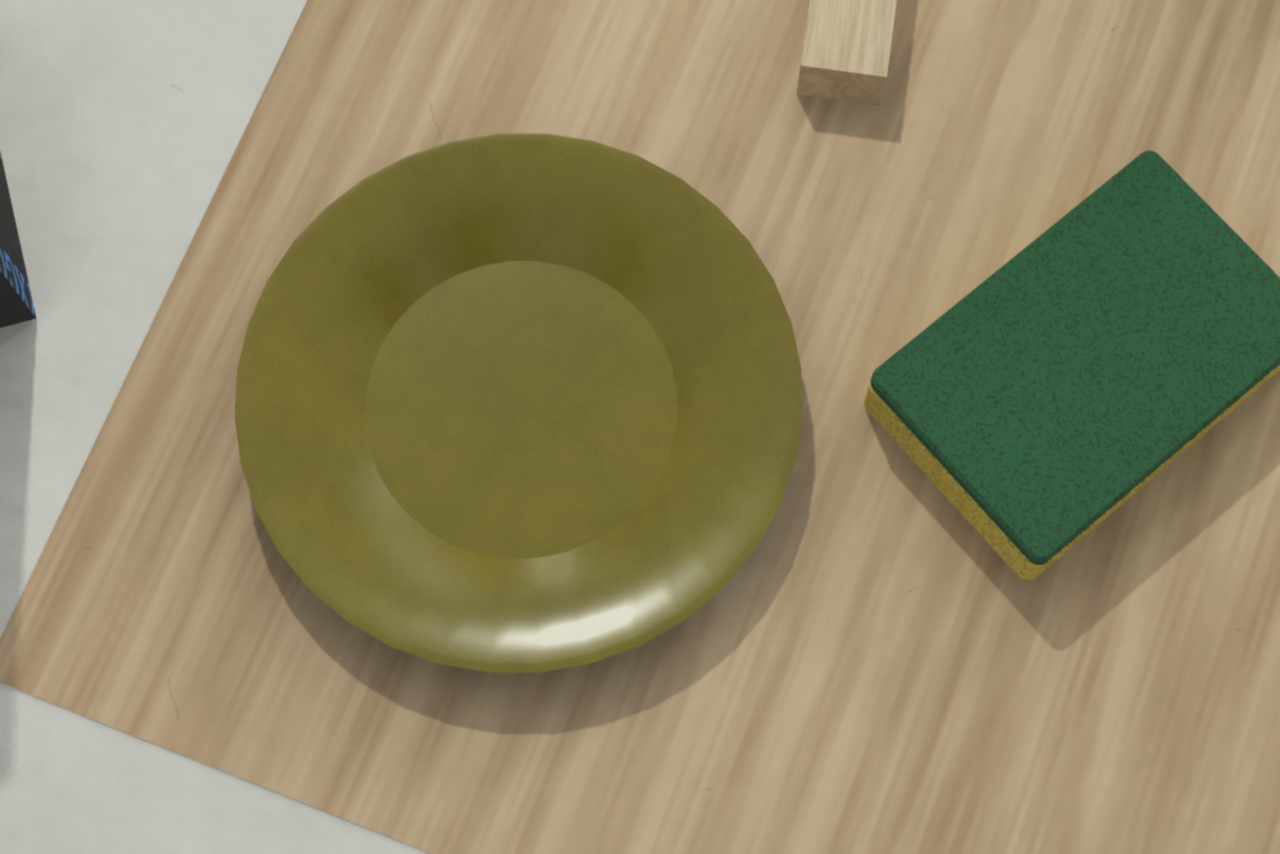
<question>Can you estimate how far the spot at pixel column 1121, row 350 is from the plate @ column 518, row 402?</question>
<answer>Approx. 16.8 centimetres.</answer>
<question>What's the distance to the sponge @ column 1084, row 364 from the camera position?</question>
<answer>Approx. 61.4 centimetres.</answer>
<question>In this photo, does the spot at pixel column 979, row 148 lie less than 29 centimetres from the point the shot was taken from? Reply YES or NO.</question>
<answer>NO.</answer>
